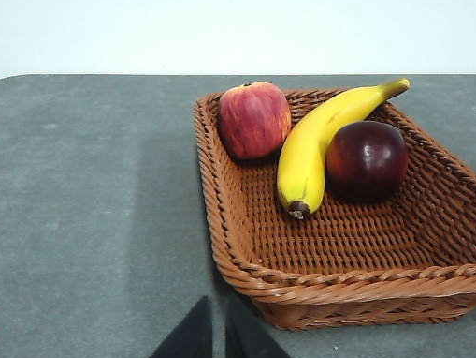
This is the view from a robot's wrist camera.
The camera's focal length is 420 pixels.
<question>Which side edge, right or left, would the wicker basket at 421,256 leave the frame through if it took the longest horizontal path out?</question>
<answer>Left</answer>
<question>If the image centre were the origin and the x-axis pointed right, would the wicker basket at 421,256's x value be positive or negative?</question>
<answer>Positive</answer>
